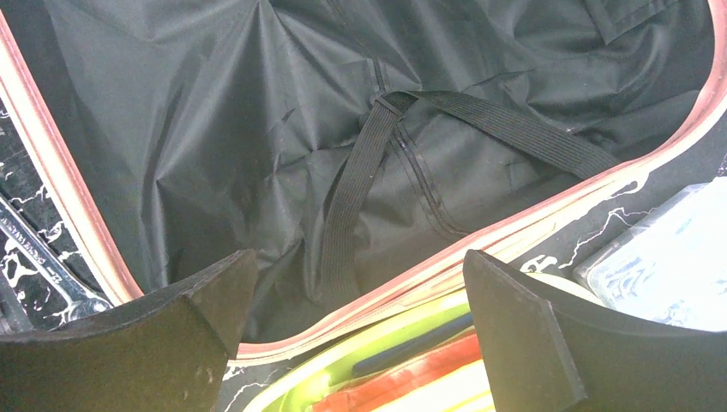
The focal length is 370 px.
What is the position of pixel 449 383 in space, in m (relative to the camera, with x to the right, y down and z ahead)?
(0.051, 0.102, 0.219)

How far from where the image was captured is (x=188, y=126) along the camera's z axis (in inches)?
9.84

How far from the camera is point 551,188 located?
24.1 centimetres

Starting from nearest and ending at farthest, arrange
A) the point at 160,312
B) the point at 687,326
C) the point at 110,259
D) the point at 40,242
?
the point at 160,312 < the point at 110,259 < the point at 687,326 < the point at 40,242

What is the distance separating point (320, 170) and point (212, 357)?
0.18 m

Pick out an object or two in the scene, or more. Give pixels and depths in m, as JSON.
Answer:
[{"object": "crossed elastic strap", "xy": [351, 196], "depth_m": 0.268}]

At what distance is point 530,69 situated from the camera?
0.30m

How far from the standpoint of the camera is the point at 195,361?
96 mm

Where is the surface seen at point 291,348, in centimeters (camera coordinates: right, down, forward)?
(-4.0, 7.6, 20.5)

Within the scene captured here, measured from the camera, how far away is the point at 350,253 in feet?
0.84

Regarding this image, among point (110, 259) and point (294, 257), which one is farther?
point (294, 257)

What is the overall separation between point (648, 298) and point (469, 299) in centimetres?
24.0

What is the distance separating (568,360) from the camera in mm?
74

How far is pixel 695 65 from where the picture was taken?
22.6cm

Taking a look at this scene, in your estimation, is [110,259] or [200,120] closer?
[110,259]

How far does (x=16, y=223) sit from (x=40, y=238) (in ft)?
0.08

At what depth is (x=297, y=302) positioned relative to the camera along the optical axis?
0.26 meters

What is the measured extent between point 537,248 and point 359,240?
0.15m
